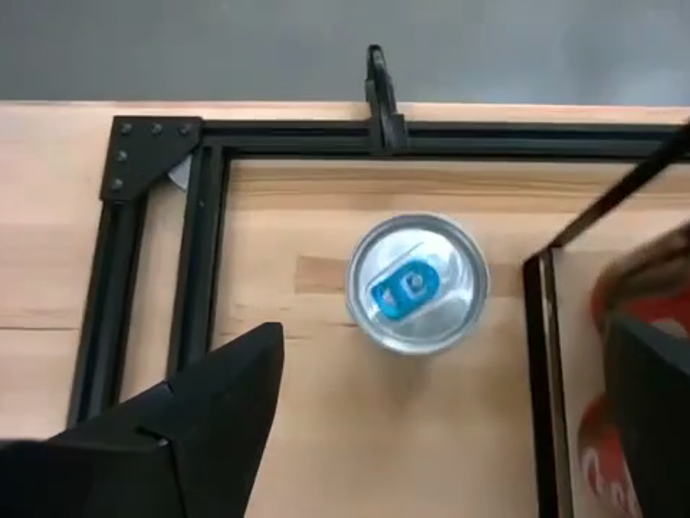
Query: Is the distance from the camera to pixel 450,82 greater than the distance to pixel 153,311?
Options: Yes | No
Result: Yes
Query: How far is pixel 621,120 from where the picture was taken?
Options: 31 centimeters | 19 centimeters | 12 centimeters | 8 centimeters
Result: 31 centimeters
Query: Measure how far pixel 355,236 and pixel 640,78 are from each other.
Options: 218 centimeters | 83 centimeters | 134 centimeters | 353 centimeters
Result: 134 centimeters
